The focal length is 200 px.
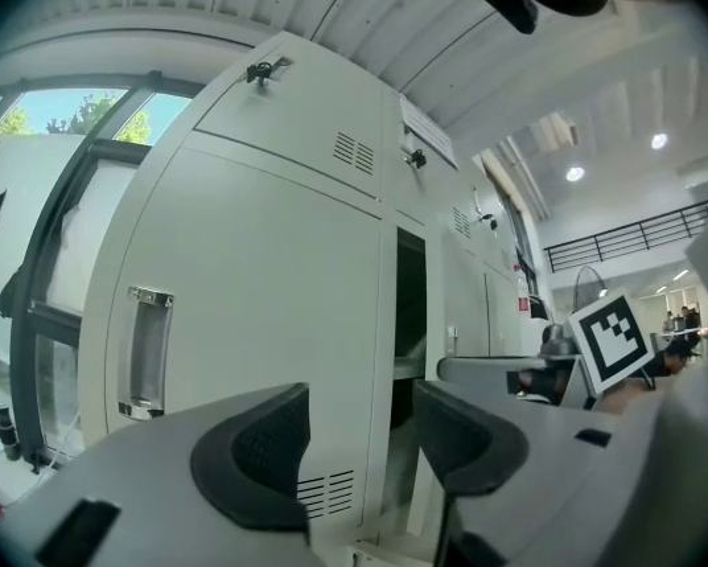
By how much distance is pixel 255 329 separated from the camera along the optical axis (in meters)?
0.166

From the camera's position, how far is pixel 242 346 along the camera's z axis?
0.156 metres

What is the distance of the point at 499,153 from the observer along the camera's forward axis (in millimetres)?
3329

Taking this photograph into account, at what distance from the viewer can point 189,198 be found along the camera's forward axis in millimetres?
152

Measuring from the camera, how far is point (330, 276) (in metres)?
0.216

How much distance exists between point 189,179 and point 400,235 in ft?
0.893

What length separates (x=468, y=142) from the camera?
124.2 cm

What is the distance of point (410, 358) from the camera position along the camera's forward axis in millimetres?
248

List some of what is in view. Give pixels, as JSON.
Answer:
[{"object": "recessed handle", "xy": [145, 353]}]

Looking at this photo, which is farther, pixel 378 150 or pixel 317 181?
pixel 378 150

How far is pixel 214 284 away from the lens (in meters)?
0.155

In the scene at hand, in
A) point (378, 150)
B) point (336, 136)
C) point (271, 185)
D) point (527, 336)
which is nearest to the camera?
point (271, 185)

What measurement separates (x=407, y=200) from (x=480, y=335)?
0.306 meters

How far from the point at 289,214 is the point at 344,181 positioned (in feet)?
0.322

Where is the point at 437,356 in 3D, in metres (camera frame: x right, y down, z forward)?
(0.127, 0.110, 0.276)

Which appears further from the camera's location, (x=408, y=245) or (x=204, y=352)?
(x=408, y=245)

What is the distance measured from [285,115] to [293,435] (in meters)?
0.346

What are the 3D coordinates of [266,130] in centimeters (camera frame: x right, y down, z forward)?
(-11.2, -19.4, 20.7)
